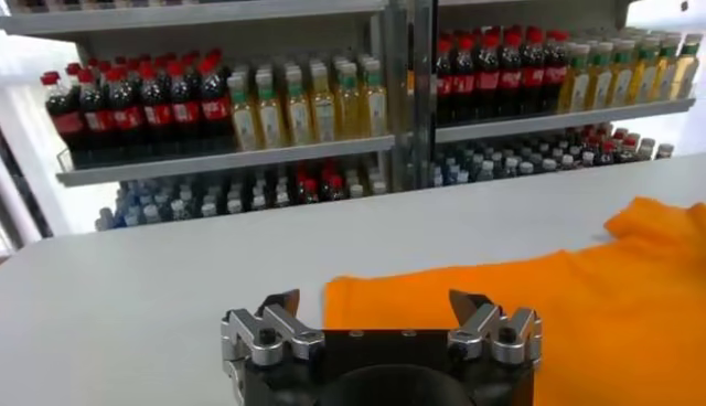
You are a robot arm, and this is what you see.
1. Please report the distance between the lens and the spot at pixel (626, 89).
110.1 cm
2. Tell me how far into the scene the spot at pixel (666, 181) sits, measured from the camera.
50.7 cm
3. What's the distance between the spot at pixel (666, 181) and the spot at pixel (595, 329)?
35.9 cm
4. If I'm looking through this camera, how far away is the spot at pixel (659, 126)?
175.8 cm
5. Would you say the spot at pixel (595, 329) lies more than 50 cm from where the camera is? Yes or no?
no
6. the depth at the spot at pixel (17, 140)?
146.1 cm
